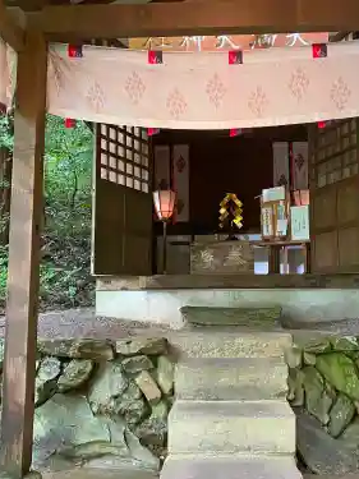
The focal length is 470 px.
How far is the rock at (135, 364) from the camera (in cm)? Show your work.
Edge pixels: (122, 368), (151, 360)
Real size ≈ 25.6 cm
Size in pixels = √((151 - 122)² + (368 - 360)²) = 30 px
Distance from the camera = focal length · real size / size in pixels = 470 · 25.6 / 30 = 401.1 cm
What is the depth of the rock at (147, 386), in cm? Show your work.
Edge pixels: (139, 372), (158, 401)
Real size ≈ 28.4 cm
Size in pixels = √((158 - 139)² + (401 - 372)²) = 35 px
Distance from the camera = focal length · real size / size in pixels = 470 · 28.4 / 35 = 381.4 cm
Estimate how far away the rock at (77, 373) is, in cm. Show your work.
Edge pixels: (80, 359), (63, 392)
Real size ≈ 30.9 cm
Size in pixels = √((80 - 63)² + (392 - 359)²) = 37 px
Distance from the camera = focal length · real size / size in pixels = 470 · 30.9 / 37 = 392.5 cm
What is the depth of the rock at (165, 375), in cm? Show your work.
Edge pixels: (164, 355), (164, 394)
Real size ≈ 33.4 cm
Size in pixels = 394 - 355 = 39 px
Distance from the camera = focal length · real size / size in pixels = 470 · 33.4 / 39 = 402.5 cm
